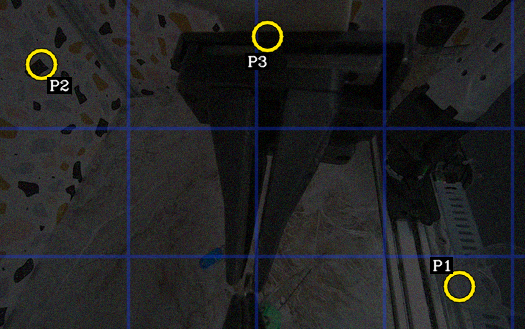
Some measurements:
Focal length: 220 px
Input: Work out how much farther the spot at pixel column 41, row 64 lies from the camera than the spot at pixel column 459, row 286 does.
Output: 17.9 cm
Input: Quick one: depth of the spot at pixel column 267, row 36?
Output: 9.8 cm
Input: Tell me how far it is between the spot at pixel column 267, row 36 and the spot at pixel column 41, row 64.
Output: 68.7 cm
